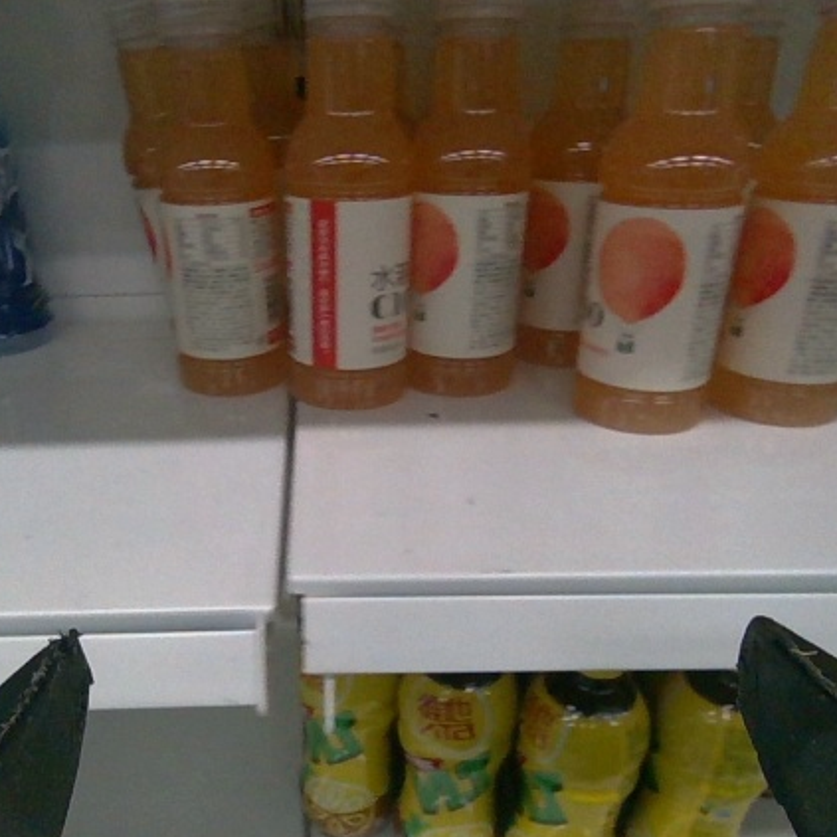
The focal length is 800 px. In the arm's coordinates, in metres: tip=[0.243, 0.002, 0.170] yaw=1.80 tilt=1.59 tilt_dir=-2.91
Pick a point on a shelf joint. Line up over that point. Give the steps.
Shelf joint: pixel (287, 592)
Going straight down, the gripper lands: below the image
Gap right in the image ≈ -0.028 m
Gap up in the image ≈ 0.167 m
Image right, in the arm's axes = (cos(yaw), sin(yaw)) = (cos(1.80), sin(1.80)) = (-0.227, 0.974)
Image up, in the arm's axes = (-sin(yaw), cos(yaw)) = (-0.974, -0.227)
Move = gap right × image right + gap up × image up = -0.028 × (-0.227, 0.974) + 0.167 × (-0.974, -0.227) = (-0.156, -0.065) m
New position = tip + move = (0.243, 0.002) + (-0.156, -0.065) = (0.087, -0.063) m
Length of the move = √((-0.156)² + (-0.065)²) = 0.169 m
Lined up to begin with (within 0.02 m)? 0.169 ≥ 0.02, so no
